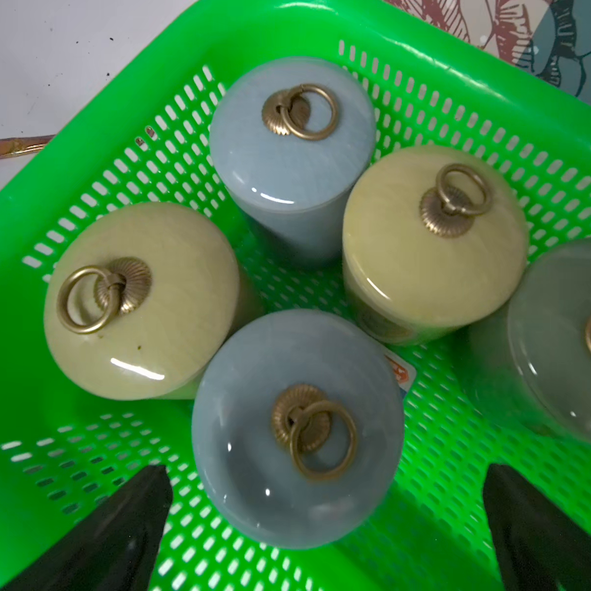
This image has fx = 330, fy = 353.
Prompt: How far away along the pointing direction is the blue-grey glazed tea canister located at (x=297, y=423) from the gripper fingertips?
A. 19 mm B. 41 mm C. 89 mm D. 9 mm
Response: A. 19 mm

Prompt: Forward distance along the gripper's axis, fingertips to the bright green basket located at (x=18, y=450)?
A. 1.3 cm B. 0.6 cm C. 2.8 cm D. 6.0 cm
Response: C. 2.8 cm

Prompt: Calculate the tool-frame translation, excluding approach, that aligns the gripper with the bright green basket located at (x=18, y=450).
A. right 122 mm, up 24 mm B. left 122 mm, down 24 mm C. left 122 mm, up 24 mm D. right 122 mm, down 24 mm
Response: B. left 122 mm, down 24 mm

